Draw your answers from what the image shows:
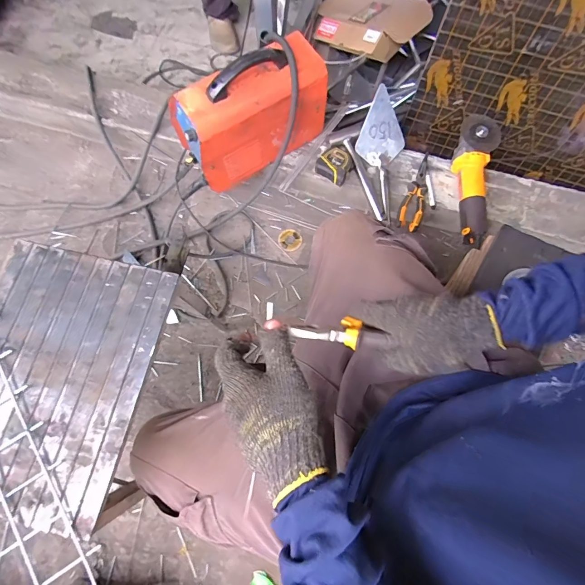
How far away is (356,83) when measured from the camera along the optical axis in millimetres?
1338

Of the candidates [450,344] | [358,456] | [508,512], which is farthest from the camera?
[358,456]

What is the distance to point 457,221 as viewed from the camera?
90.5 cm

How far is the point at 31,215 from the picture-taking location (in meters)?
0.98

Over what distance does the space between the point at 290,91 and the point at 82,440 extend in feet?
2.37

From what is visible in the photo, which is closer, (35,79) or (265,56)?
(265,56)

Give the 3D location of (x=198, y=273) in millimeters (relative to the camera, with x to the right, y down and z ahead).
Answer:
(-246, -49, 934)

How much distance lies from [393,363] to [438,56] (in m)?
0.77

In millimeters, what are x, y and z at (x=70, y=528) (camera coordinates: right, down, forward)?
(-267, 284, 429)

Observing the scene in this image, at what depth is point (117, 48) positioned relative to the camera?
1503mm

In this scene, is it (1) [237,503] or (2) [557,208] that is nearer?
(1) [237,503]

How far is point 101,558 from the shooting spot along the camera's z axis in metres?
0.76

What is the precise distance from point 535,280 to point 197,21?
1.78 meters

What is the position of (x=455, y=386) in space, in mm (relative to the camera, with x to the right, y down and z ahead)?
(192, 111, 421)

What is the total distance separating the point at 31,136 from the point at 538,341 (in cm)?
134.0

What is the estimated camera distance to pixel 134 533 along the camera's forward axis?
77.3cm

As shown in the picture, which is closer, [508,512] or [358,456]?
[508,512]

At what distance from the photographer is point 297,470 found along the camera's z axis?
0.918 feet

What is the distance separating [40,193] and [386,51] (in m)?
1.14

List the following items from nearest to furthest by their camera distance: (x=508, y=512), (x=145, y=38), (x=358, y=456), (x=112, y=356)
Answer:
(x=508, y=512), (x=358, y=456), (x=112, y=356), (x=145, y=38)

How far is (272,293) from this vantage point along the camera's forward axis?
0.92 meters

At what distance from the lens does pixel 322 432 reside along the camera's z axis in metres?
0.45

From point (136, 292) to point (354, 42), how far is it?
110.4 cm
